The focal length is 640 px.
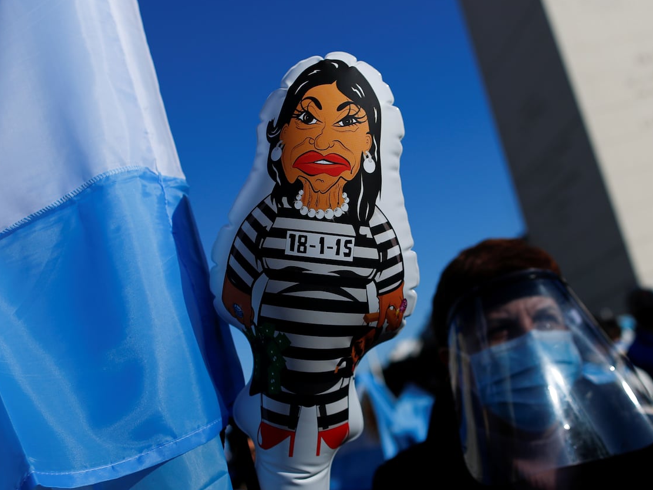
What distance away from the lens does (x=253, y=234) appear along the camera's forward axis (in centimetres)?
104

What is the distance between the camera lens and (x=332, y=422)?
3.49 ft

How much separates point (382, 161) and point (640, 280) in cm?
2252

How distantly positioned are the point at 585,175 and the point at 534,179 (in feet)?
13.2

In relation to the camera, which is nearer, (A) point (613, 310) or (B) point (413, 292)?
(B) point (413, 292)

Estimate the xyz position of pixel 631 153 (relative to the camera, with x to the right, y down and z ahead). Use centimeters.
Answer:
(1077, -322, 2186)

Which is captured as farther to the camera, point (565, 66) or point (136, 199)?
point (565, 66)

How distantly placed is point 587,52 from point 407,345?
3464 cm

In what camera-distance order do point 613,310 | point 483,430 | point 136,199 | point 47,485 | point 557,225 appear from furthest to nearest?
point 557,225
point 613,310
point 483,430
point 136,199
point 47,485

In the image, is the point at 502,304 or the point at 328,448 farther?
the point at 502,304

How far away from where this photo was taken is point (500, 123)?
29207 mm

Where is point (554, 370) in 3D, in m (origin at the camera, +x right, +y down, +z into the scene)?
(0.56, 0.31, 1.50)

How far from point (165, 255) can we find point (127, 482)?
0.38 m

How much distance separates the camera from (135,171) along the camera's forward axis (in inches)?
46.7

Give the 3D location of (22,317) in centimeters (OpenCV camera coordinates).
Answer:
(-51, 13, 115)

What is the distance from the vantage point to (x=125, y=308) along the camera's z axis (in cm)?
109

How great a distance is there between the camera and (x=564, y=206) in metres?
25.1

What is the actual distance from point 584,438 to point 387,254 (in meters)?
0.75

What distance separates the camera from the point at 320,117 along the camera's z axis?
3.38ft

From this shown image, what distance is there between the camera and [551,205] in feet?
85.7

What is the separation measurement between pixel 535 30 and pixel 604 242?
8947 millimetres

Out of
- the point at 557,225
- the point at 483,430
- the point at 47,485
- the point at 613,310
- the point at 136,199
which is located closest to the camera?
the point at 47,485

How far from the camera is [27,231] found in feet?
3.93
